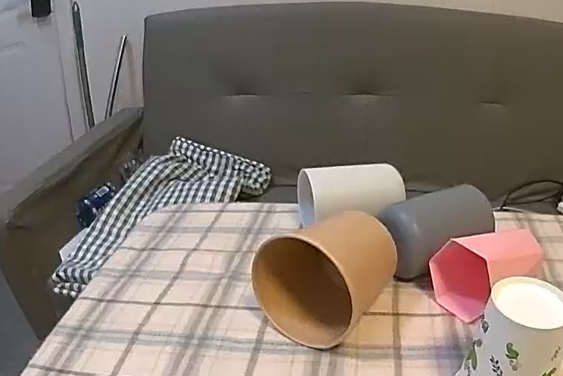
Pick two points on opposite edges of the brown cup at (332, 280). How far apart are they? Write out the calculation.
True size ≈ 11.4 cm
Opposite edges: (262, 307), (397, 257)
Apparent size = sqrt((397 - 262)^2 + (307 - 257)^2) = 144 px
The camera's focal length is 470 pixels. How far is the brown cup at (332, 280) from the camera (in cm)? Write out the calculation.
Distance from the camera = focal length * true size / apparent size = 470 * 11.4 / 144 = 37.2 cm
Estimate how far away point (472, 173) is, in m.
1.082
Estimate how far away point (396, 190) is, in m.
0.482
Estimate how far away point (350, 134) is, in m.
1.098
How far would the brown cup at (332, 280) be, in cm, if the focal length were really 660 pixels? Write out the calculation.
Distance from the camera = focal length * true size / apparent size = 660 * 11.4 / 144 = 52.2 cm
